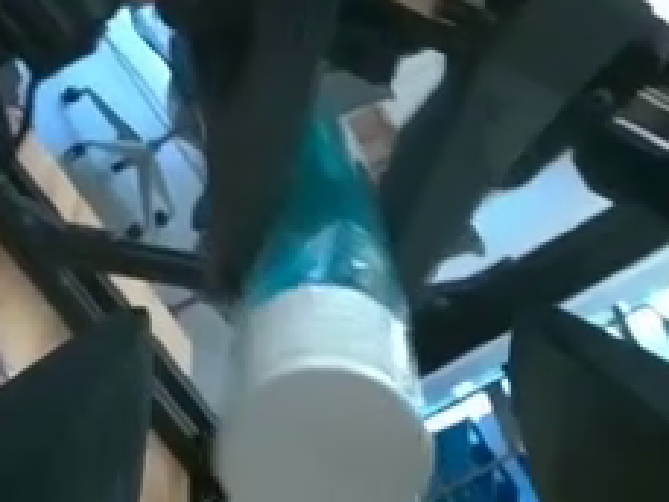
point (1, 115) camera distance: 62.2 centimetres
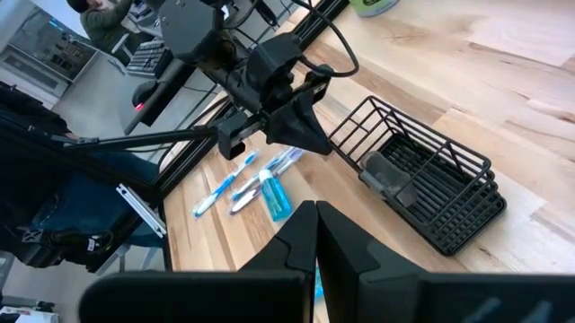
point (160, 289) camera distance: 3.6 centimetres
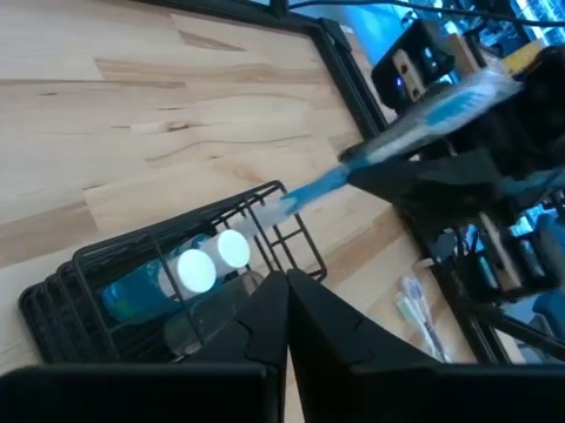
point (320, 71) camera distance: 61.7 centimetres
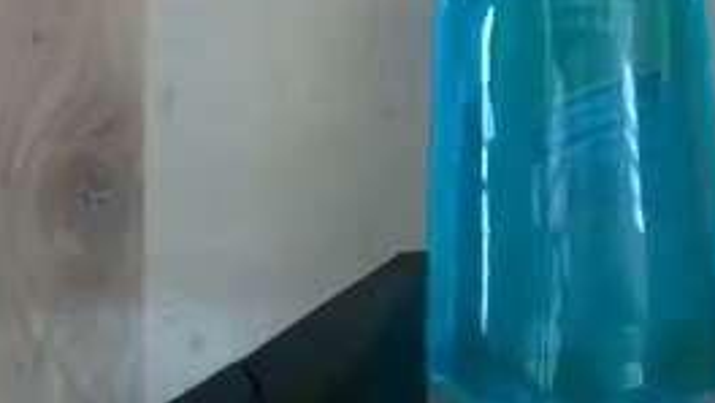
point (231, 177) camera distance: 12.4 centimetres
